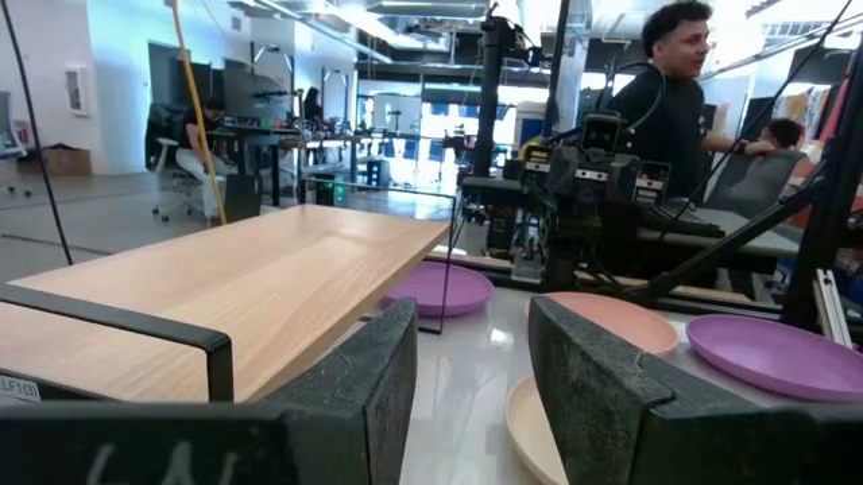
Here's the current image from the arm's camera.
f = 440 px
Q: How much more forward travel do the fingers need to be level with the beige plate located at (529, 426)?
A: Something like 223 mm.
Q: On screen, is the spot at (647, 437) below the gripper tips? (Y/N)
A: Y.
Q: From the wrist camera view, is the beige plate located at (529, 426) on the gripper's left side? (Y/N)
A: N
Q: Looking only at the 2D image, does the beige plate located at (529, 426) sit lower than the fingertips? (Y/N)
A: Y.
